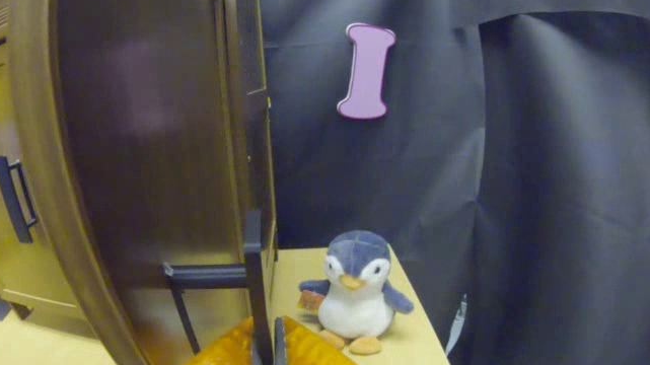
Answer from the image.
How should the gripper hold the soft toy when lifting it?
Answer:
Gently, around its body.
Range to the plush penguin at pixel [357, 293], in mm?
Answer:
The plush penguin at pixel [357, 293] has a depth from the camera of 452 mm.
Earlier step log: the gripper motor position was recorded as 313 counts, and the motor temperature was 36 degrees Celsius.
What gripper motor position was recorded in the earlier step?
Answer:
The recorded gripper motor position was 313 counts.
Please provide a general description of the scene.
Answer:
A plush penguin sits on a light-coloured surface beside a brown wooden panel with a dark handle. Black fabric hangs in the background, with a pink letter-shaped decoration attached to it. Orange gripper fingers are visible at the bottom edge.
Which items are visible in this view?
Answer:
Penguin toy, brown wooden furniture, dark handles, pink letter, black fabric.
